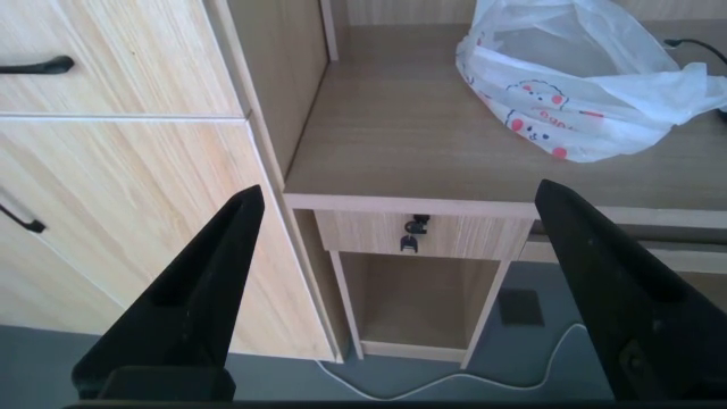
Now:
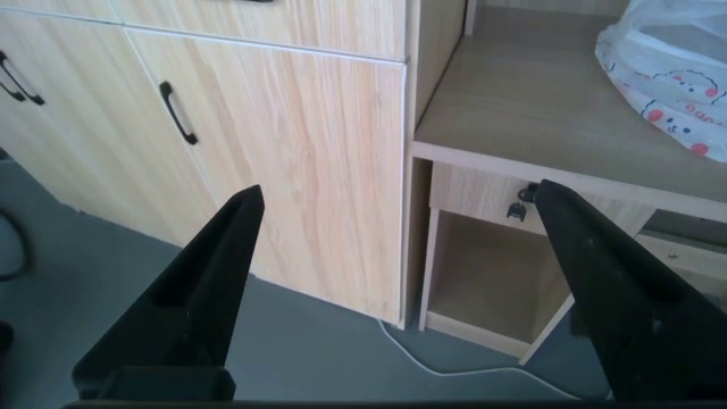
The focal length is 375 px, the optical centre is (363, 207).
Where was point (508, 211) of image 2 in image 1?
[401, 244]
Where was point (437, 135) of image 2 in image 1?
[309, 183]
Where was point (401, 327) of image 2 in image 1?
[340, 361]
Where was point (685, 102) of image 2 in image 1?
[539, 109]
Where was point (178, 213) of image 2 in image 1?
[57, 300]
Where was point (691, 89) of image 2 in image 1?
[539, 98]
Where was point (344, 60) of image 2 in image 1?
[179, 124]
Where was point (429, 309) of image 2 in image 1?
[362, 339]
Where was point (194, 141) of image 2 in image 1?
[41, 228]
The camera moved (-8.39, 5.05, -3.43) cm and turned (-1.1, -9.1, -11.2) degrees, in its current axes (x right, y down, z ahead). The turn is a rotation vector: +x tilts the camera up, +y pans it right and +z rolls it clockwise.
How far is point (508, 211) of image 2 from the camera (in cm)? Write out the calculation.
In image 1: (401, 244)
Lens distortion: small
With the camera's turn undone = (401, 244) rotated by (1.1, 9.1, 11.2) degrees = (455, 250)
Parallax in x = 455 - 508 = -53 px
Pixels from centre = 455 - 363 = 92 px
Depth = (focal length * move right - pixels from centre * move ahead) / parallax = (375 * (-8.39) - 92 * (-3.43)) / (-53) = (-3146.25 - (-315.56)) / (-53) = -2830.69 / (-53) = 53.4 cm
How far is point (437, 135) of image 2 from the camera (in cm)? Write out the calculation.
In image 1: (309, 183)
Lens distortion: small
With the camera's turn undone = (309, 183) rotated by (1.1, 9.1, 11.2) degrees = (375, 172)
Parallax in x = 375 - 437 = -62 px
Pixels from centre = 375 - 363 = 12 px
Depth = (focal length * move right - pixels from centre * move ahead) / parallax = (375 * (-8.39) - 12 * (-3.43)) / (-62) = (-3146.25 - (-41.16)) / (-62) = -3105.09 / (-62) = 50.1 cm
